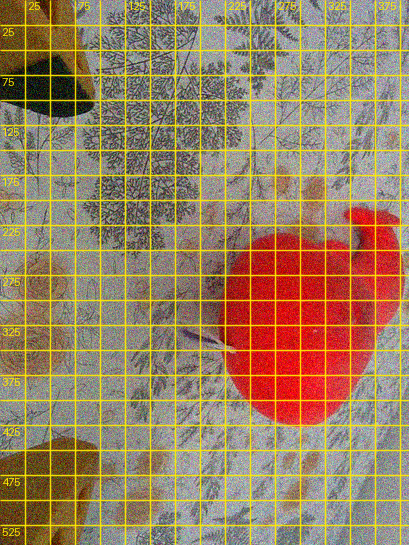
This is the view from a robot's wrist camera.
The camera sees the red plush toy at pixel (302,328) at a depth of 7.3 inches.
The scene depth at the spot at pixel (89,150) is 7.7 inches.
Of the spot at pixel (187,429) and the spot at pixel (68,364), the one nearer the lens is the spot at pixel (68,364).
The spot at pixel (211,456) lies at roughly 11.8 inches from the camera.
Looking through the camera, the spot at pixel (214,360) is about 10.9 inches away.
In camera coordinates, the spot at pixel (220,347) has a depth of 7.9 inches.
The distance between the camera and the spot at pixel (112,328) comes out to 9.0 inches.
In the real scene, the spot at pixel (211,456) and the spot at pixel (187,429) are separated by 1.8 inches, point to point.
